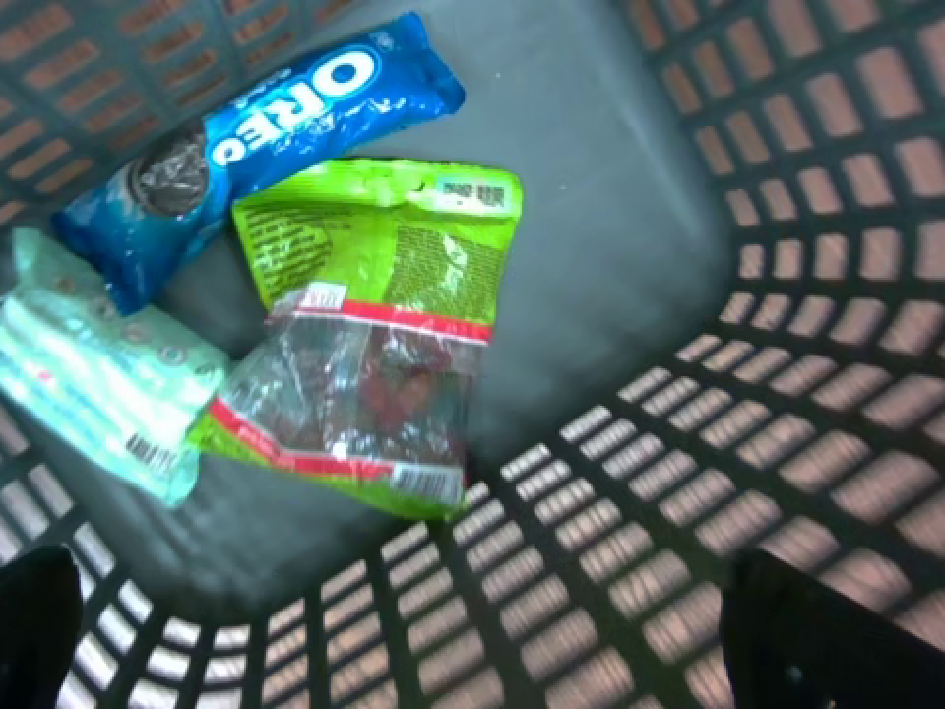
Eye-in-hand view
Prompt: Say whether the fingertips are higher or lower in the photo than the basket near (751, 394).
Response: lower

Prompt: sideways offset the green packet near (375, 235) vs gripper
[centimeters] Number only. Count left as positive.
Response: 0.7

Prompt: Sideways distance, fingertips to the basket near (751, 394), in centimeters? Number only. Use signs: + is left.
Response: -15.0

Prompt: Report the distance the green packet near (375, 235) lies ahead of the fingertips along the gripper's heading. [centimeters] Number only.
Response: 21.7

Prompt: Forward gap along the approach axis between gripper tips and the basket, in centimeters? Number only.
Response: 16.1

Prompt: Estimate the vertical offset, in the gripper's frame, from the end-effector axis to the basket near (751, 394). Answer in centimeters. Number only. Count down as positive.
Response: 5.9

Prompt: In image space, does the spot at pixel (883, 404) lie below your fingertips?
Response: no

